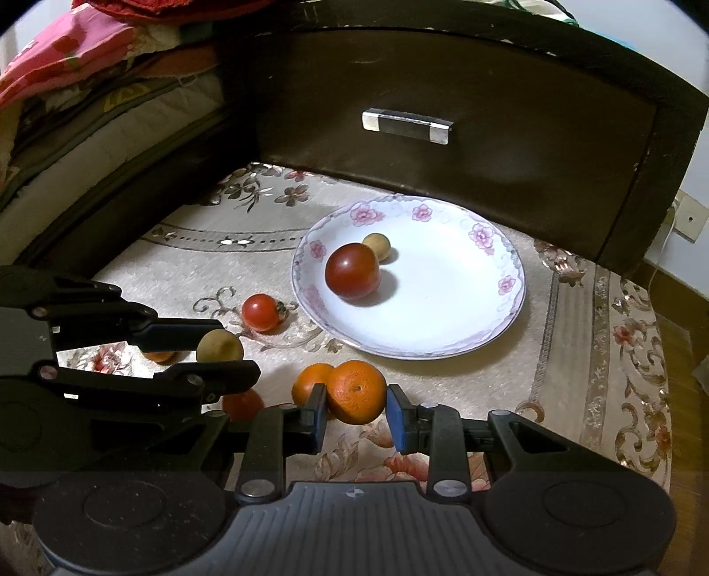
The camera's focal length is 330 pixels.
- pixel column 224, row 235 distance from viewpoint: 33 centimeters
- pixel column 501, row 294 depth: 23 centimeters
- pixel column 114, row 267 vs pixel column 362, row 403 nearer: Pixel column 362, row 403
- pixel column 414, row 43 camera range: 22 centimeters
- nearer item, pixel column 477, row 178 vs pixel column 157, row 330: Pixel column 157, row 330
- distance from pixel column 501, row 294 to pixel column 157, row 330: 23 centimeters
